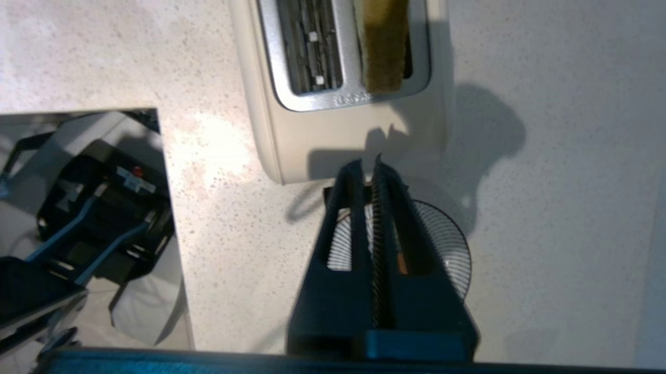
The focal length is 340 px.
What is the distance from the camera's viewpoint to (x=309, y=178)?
0.210m

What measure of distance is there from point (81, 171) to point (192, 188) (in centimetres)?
76.0

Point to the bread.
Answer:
[384,47]

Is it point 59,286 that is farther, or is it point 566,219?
point 59,286

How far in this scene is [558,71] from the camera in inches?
15.12

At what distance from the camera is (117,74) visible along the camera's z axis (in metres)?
0.315

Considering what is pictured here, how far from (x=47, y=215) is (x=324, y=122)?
1.043 meters

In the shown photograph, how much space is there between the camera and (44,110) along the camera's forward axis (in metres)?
0.315

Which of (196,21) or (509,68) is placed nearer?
(196,21)

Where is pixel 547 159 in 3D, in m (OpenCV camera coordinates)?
(0.260, -0.034, 0.404)

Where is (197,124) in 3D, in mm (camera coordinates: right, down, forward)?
(-138, -64, 337)

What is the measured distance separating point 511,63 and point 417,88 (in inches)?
9.48

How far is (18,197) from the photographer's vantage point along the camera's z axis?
34.08 inches

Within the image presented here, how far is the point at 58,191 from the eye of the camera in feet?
2.942

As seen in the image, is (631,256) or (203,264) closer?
(203,264)

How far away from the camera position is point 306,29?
191mm

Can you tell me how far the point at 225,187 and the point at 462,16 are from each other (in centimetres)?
31.5

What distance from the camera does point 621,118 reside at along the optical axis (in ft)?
1.331
